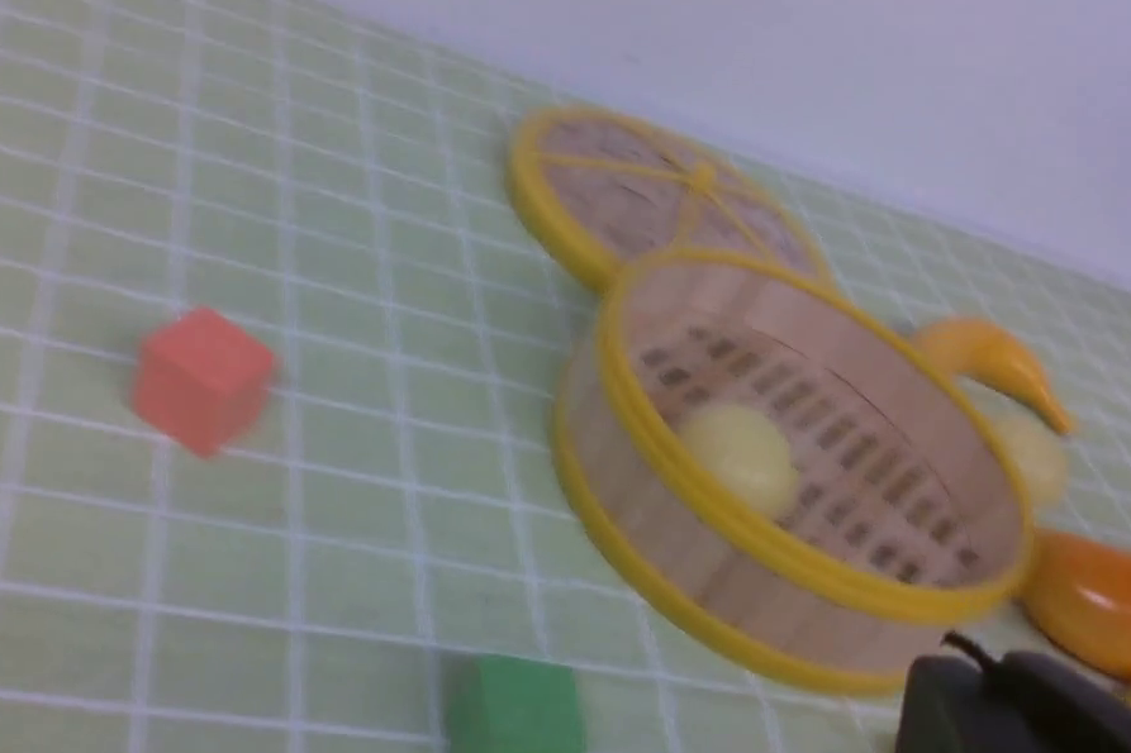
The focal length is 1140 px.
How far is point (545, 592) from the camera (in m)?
0.461
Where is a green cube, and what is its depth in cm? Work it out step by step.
Location: (514, 727)
Edge pixels: (447, 730), (584, 730)
Apparent span = 584 - 447 = 137 px
True span: about 4.7 cm
Depth = focal length * true span / apparent span = 1140 * 4.7 / 137 = 39.1 cm
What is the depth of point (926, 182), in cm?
91.4
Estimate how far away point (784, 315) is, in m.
0.622
